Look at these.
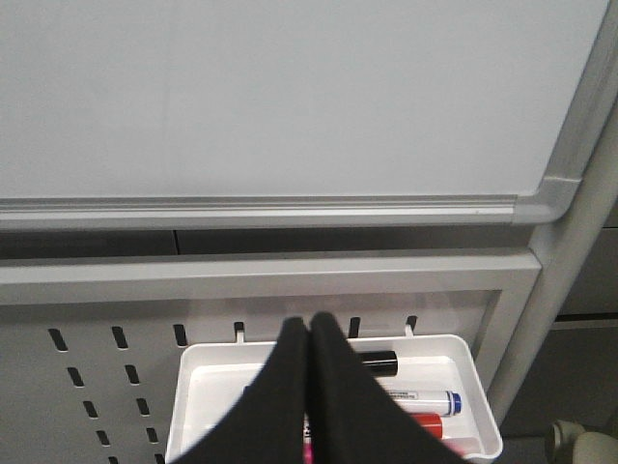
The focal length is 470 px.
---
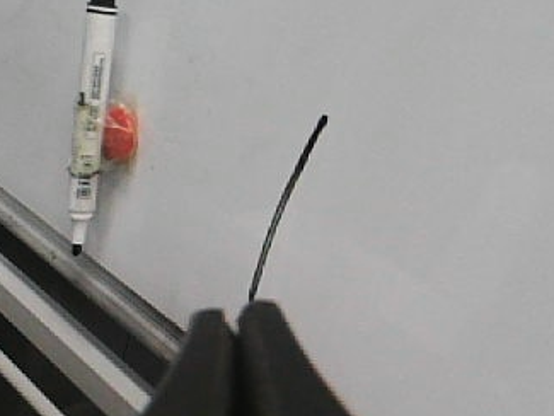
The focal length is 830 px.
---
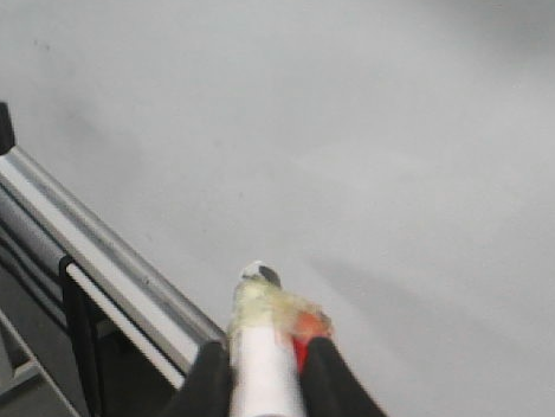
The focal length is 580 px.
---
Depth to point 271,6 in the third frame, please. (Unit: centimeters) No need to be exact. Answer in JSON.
{"result_cm": 22}
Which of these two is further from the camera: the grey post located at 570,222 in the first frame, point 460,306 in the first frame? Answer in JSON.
{"result": "point 460,306 in the first frame"}
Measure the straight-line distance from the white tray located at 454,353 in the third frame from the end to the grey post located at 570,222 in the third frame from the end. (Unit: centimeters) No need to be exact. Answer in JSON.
{"result_cm": 12}
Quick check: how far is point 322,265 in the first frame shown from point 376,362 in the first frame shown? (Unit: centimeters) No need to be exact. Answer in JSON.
{"result_cm": 9}
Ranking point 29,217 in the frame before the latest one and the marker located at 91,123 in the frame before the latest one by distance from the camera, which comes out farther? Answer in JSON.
{"result": "point 29,217 in the frame before the latest one"}
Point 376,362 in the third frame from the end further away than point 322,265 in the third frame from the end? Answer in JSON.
{"result": true}
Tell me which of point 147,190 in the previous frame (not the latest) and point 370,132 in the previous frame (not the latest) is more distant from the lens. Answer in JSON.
{"result": "point 147,190 in the previous frame (not the latest)"}
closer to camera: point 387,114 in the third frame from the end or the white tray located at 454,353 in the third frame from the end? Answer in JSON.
{"result": "point 387,114 in the third frame from the end"}
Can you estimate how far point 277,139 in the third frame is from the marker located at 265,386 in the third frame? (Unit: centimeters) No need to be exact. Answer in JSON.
{"result_cm": 17}
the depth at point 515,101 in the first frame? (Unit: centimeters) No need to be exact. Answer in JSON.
{"result_cm": 23}
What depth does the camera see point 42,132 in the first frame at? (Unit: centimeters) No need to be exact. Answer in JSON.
{"result_cm": 23}
